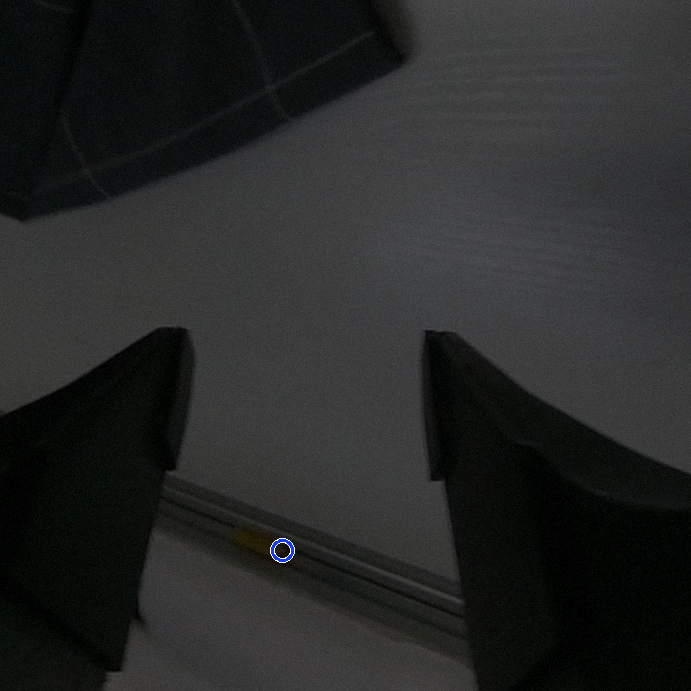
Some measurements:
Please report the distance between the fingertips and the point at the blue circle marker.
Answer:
I estimate 0.278 m.
